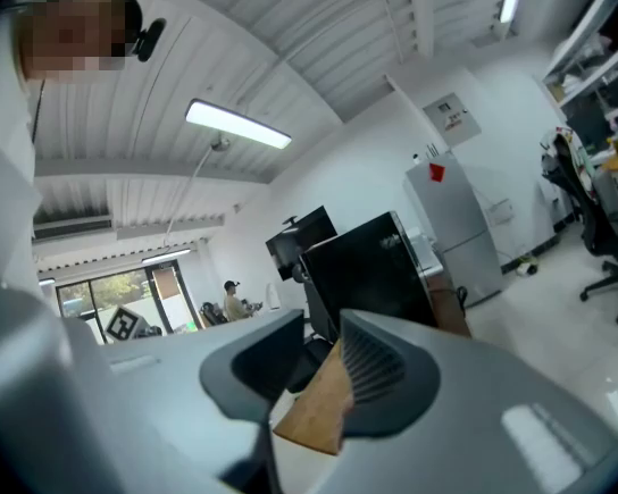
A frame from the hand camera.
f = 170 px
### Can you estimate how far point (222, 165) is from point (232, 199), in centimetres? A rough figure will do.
roughly 113 centimetres

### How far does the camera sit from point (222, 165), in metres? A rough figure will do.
The camera is 2.17 metres from point (222, 165).

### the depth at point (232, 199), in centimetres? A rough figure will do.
Roughly 325 centimetres.

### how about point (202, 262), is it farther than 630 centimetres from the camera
no

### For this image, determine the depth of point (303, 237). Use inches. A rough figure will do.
Its depth is about 90 inches.

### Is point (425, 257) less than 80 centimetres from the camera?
no

